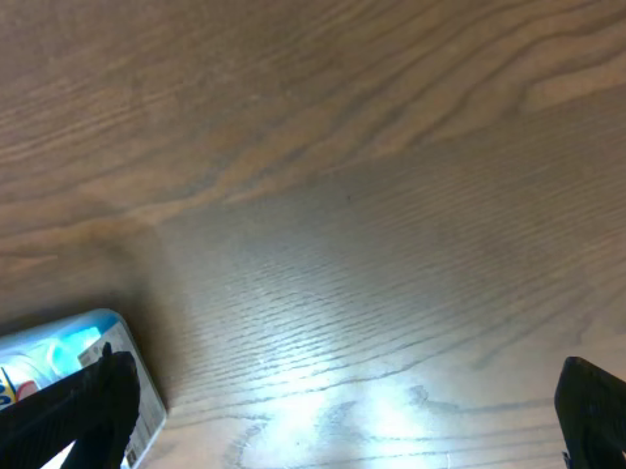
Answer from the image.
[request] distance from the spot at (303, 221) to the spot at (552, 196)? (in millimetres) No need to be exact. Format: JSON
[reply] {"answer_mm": 177}
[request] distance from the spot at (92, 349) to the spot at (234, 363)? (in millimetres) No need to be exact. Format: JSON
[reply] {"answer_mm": 104}
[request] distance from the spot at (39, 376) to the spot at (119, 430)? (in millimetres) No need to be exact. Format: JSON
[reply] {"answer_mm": 293}
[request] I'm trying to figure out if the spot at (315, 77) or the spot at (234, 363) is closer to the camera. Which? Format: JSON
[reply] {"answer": "spot at (315, 77)"}
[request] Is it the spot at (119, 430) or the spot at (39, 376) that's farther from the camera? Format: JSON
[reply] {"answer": "spot at (39, 376)"}
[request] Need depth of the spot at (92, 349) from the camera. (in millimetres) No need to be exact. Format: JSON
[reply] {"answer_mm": 324}
